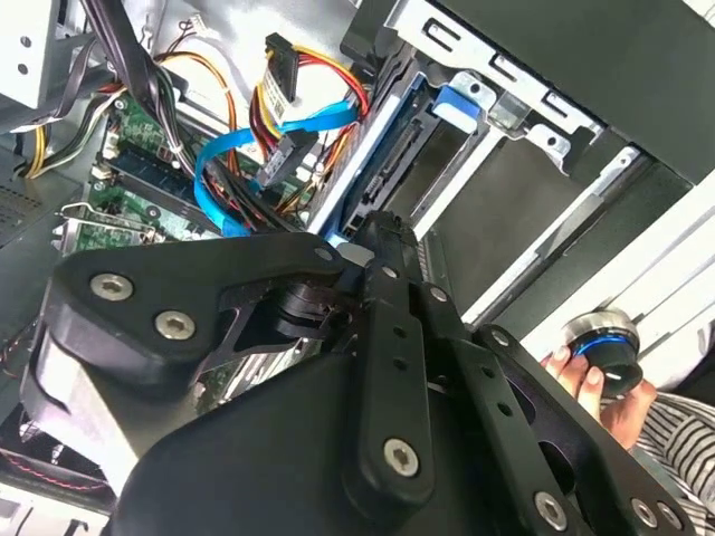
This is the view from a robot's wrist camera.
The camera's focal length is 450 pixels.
1. Give the depth of point (x=215, y=191) relative to the camera. Measure in cm.
28.1
2. Which of these two is further from the camera: point (x=396, y=246), point (x=526, y=332)?
point (x=526, y=332)
3. What's the distance to point (x=385, y=340) from the camera position, in cm?
8.6
